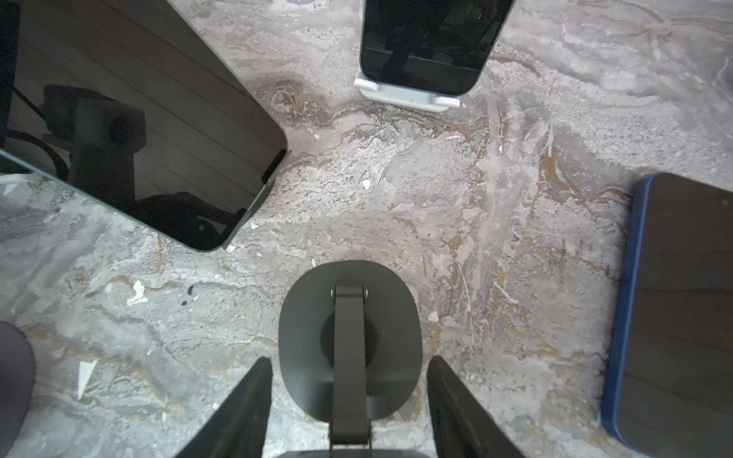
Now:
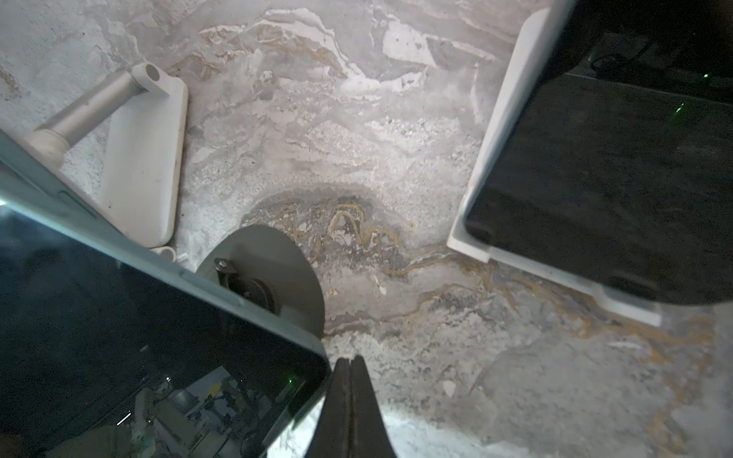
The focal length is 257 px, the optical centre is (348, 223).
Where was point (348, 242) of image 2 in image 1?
[288, 110]
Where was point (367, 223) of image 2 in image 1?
[300, 96]
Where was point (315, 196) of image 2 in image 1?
[257, 82]
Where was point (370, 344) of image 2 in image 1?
[311, 171]
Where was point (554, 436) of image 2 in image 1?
[425, 192]
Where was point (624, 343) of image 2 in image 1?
[452, 136]
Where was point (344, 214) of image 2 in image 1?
[282, 92]
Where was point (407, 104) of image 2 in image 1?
[319, 18]
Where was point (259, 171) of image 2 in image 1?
hidden
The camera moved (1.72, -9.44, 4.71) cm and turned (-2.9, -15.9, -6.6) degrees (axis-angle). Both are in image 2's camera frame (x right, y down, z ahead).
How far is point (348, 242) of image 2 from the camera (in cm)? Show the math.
Match in image 1: (288, 110)
Lens distortion: small
With the camera's turn undone = (288, 110) rotated by (2.9, 15.9, 6.6) degrees = (374, 94)
Parallax in y = 94 - 242 = -148 px
Pixels from centre = 94 - 223 = -129 px
Depth = (focal length * move down - pixels from centre * move ahead) / parallax = (257 * (-9.44) - (-129) * 4.71) / (-148) = (-2426.08 - (-607.59)) / (-148) = -1818.49 / (-148) = 12.3 cm
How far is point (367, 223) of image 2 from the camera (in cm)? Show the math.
Match in image 1: (300, 96)
Lens distortion: small, but non-square pixels can throw off triangulation
Estimated depth ≈ 13.1 cm
